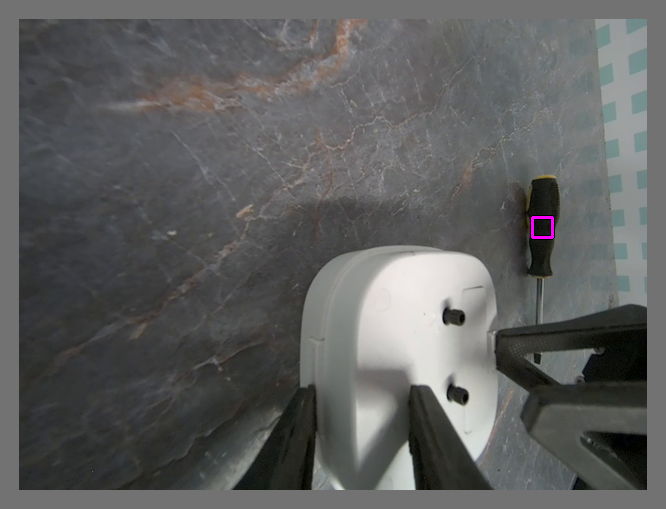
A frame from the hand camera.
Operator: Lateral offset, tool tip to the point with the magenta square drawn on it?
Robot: 15.4 cm to the right.
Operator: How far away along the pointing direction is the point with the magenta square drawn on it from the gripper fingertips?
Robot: About 15.0 cm.
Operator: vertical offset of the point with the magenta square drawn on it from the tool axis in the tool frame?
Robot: 0.3 cm up.
